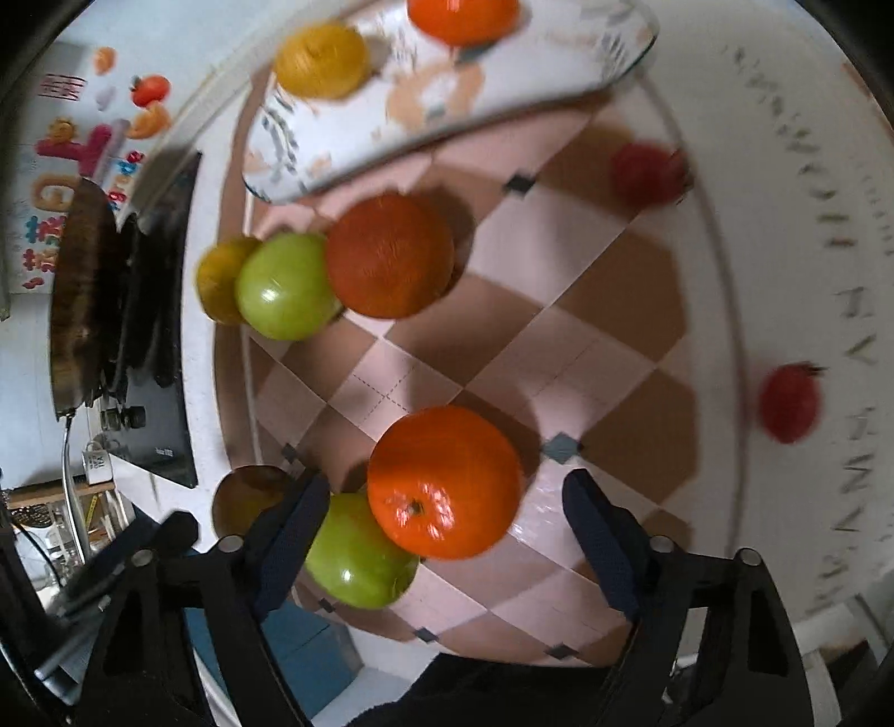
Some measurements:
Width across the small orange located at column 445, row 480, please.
The small orange located at column 445, row 480 measures 2.3 inches across.
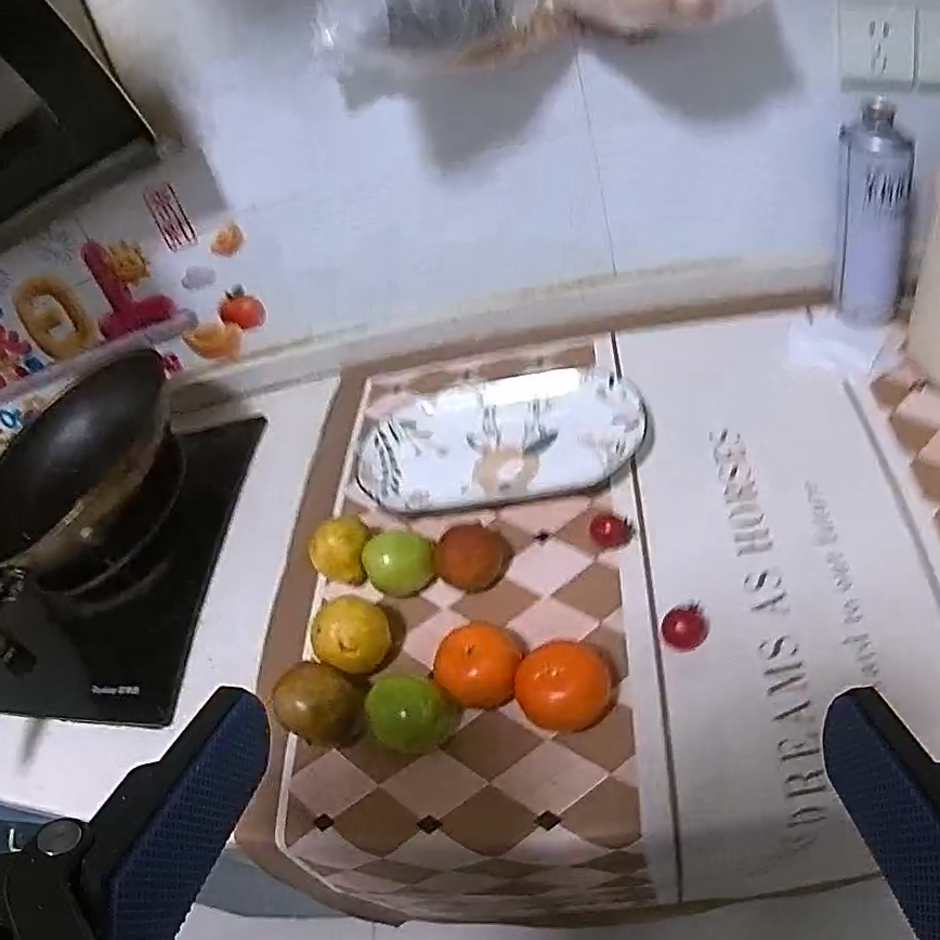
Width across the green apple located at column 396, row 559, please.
The green apple located at column 396, row 559 measures 2.3 inches across.
